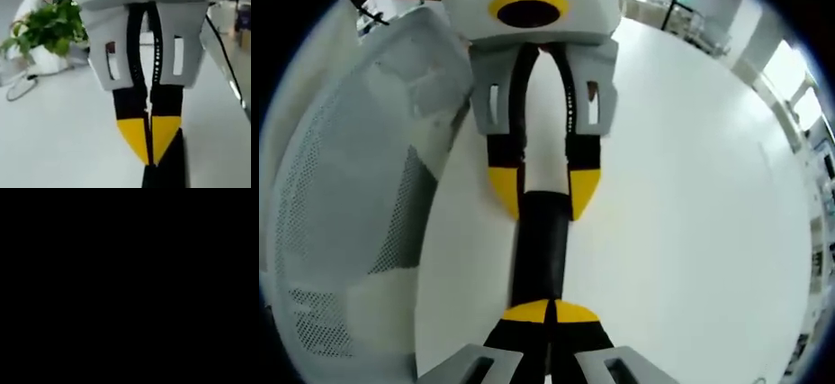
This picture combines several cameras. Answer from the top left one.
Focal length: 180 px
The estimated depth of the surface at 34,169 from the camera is 197 mm.
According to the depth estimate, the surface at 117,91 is 130 mm from the camera.
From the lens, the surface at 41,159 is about 213 mm away.
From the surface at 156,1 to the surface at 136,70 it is 52 mm.
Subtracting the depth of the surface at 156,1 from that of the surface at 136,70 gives 30 mm.
